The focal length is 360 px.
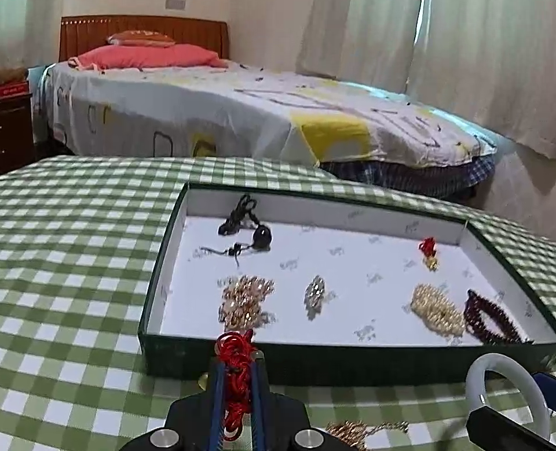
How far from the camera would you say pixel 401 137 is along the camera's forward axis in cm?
86.6

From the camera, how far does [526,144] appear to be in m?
1.41

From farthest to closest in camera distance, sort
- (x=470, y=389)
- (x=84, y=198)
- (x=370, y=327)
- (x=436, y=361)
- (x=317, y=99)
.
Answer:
(x=317, y=99)
(x=84, y=198)
(x=370, y=327)
(x=436, y=361)
(x=470, y=389)

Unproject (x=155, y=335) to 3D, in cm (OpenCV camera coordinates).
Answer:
(-6.0, 5.3, 16.2)

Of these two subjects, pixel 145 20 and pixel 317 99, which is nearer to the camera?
pixel 317 99

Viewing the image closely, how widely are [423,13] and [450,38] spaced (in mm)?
240

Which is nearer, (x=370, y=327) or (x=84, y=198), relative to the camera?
(x=370, y=327)

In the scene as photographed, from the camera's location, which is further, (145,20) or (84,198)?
(145,20)

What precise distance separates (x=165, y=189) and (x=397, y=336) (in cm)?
30.9

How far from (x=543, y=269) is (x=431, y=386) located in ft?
1.23

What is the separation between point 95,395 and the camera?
6.26 inches

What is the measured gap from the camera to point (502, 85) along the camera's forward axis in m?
1.39

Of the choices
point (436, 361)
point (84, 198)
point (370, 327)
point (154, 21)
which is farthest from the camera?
point (154, 21)

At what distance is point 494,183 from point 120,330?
74.93 inches

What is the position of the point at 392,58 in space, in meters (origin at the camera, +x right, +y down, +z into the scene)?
(0.644, -0.944, 1.763)

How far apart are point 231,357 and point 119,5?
277.1 centimetres

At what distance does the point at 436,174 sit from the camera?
111.8 cm

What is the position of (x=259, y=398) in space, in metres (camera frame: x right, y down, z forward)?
(-0.004, 0.048, 0.092)

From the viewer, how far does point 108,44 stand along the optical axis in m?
2.02

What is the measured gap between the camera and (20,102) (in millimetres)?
1536

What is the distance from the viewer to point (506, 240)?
483 mm

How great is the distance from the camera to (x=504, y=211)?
1.61m

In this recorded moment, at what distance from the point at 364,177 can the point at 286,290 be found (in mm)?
542
